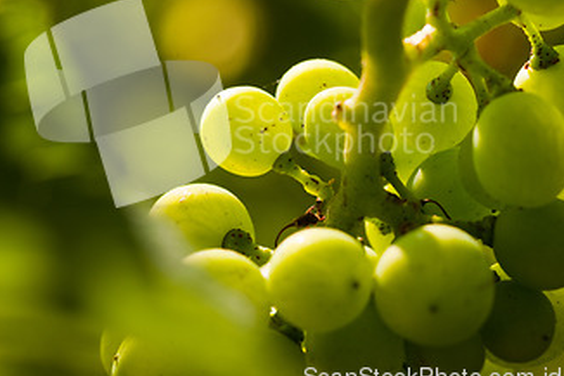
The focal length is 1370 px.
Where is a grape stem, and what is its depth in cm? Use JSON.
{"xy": [303, 177], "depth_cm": 19.4}
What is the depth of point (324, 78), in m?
0.20
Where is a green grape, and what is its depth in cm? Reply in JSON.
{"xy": [433, 286], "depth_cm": 16.2}
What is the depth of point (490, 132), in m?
0.17
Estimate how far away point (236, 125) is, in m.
0.20
